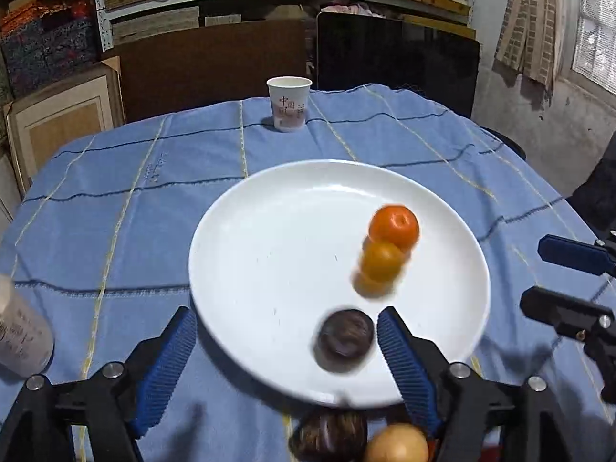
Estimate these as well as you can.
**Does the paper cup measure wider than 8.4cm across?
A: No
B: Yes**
A

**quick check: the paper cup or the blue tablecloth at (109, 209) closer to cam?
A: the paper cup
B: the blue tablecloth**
B

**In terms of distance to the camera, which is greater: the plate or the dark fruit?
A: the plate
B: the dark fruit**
A

